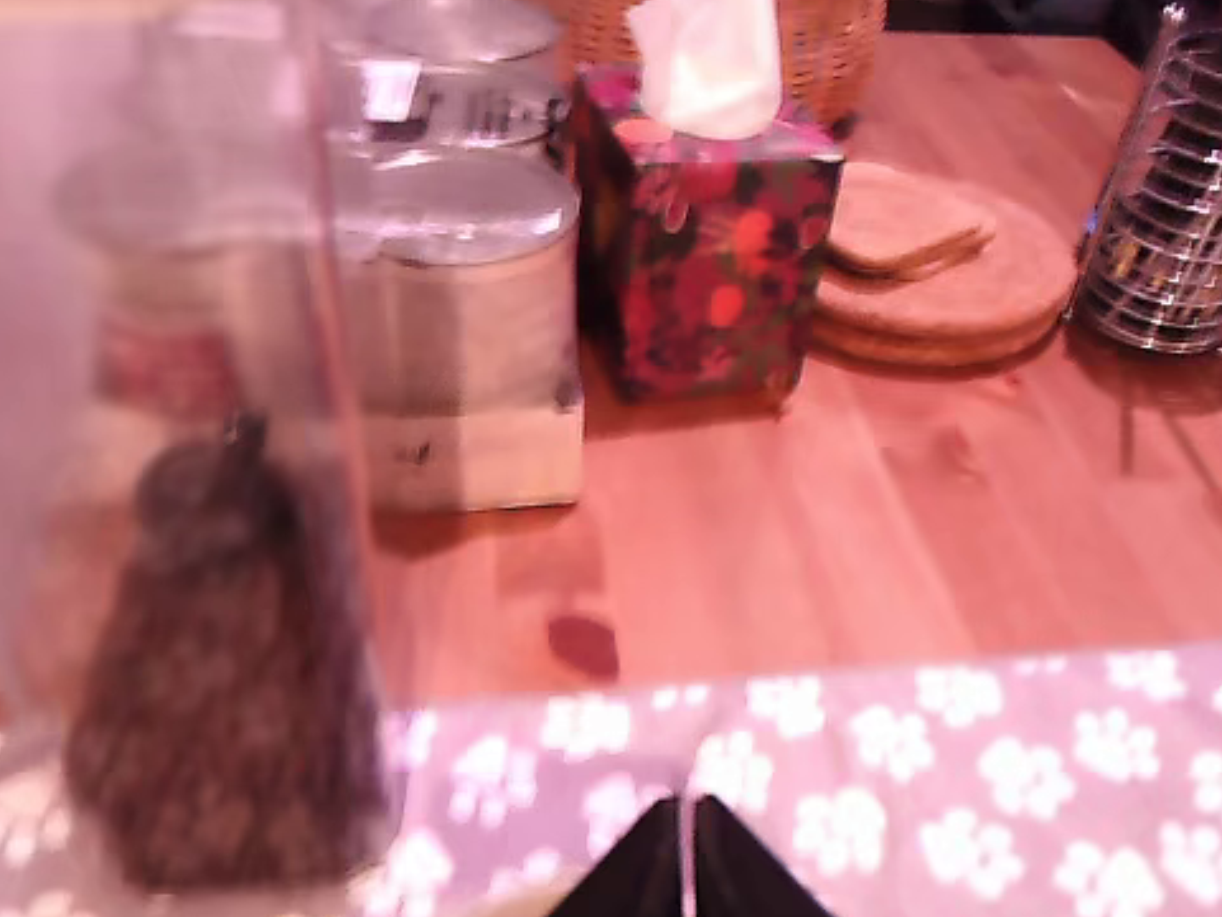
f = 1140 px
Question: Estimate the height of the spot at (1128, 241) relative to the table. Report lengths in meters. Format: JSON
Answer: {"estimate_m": 0.056}

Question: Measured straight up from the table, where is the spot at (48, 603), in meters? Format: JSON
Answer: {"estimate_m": 0.126}

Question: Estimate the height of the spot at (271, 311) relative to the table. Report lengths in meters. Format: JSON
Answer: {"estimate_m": 0.200}

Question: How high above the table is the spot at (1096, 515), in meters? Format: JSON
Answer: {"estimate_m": 0.000}

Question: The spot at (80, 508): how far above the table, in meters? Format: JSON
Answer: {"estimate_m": 0.155}

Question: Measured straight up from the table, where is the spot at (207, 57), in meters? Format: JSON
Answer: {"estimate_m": 0.249}

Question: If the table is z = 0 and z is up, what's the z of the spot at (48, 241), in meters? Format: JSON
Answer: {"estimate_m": 0.218}

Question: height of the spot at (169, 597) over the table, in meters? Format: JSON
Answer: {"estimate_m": 0.126}

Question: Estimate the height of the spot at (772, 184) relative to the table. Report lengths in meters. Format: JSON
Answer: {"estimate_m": 0.109}

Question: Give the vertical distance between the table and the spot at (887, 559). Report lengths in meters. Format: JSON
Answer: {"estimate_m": 0.000}

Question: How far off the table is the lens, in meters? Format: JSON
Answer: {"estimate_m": 0.319}

